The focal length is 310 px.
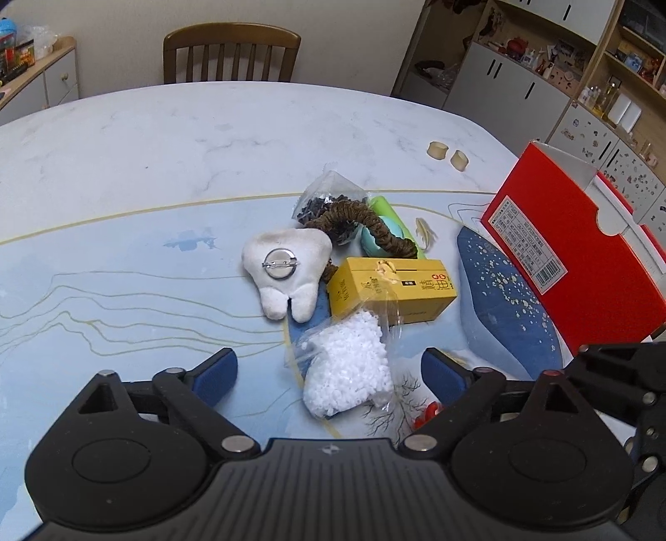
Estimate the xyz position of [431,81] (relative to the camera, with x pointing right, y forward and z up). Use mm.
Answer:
(926, 2311, 1781)

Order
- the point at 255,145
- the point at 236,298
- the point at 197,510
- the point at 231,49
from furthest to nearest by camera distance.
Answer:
1. the point at 231,49
2. the point at 255,145
3. the point at 236,298
4. the point at 197,510

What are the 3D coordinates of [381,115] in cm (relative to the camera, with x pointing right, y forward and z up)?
(8.0, 43.2, 25.1)

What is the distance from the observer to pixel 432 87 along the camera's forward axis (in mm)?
2325

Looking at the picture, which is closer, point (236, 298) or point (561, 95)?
point (236, 298)

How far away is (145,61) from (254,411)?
113.4cm

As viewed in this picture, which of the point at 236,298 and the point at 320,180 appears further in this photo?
the point at 320,180

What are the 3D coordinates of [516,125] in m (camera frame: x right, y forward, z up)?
(1.322, 1.727, 1.077)

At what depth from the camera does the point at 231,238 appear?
0.211 metres

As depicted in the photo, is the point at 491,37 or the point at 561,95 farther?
the point at 491,37

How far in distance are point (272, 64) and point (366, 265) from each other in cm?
104.9

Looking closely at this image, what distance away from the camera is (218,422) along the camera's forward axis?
0.067m

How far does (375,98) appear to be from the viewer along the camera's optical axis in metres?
0.485

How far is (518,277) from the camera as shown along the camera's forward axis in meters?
0.269

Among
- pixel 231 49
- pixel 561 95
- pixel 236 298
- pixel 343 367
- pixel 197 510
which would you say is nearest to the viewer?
pixel 197 510

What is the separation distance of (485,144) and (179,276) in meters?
0.568

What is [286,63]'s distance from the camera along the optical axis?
2.843ft

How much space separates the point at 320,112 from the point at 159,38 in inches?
32.59

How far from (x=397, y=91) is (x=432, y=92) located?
45.0 cm

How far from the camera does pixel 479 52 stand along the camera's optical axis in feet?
5.764

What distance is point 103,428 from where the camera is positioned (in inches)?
2.08

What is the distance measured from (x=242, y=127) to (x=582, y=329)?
408 mm

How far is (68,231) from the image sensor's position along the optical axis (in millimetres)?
176
